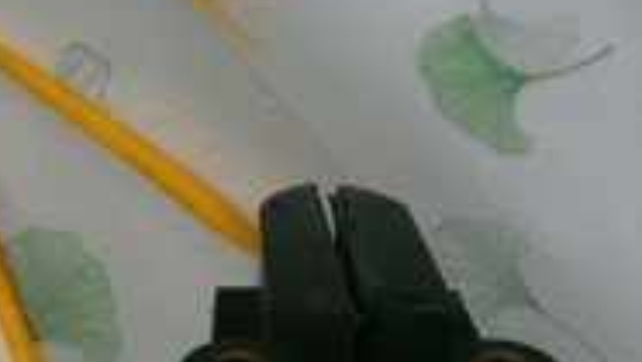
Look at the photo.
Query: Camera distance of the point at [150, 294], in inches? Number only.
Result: 8.2
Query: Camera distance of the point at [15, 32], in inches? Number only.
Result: 10.0
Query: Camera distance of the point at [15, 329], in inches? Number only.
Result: 8.0
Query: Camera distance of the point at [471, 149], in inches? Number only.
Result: 9.3
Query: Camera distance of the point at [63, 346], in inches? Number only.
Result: 7.9
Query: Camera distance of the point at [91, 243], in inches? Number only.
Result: 8.5
